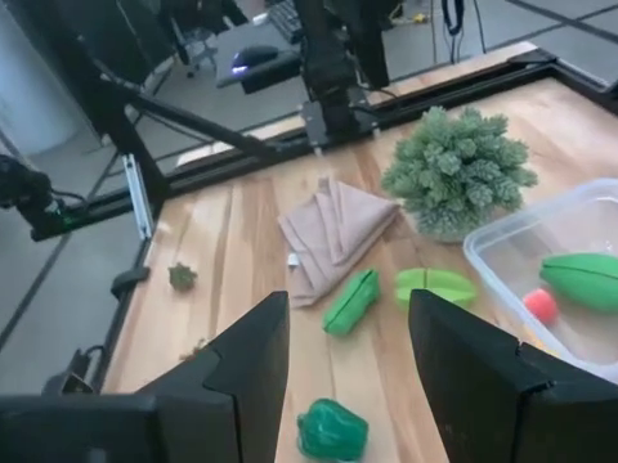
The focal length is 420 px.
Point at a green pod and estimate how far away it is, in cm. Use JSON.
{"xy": [601, 282], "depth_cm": 34.6}
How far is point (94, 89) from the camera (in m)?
0.66
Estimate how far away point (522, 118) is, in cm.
63.9
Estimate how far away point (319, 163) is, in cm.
72.2
